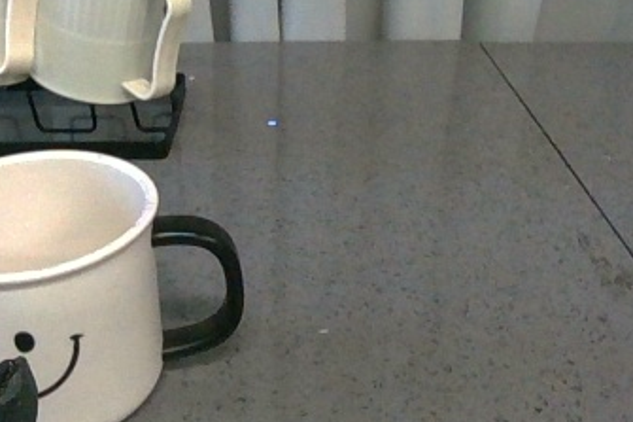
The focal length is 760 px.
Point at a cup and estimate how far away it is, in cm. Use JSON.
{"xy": [31, 246], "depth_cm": 32.7}
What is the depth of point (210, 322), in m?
0.336
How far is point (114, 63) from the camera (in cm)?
45.7
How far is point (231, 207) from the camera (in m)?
0.457
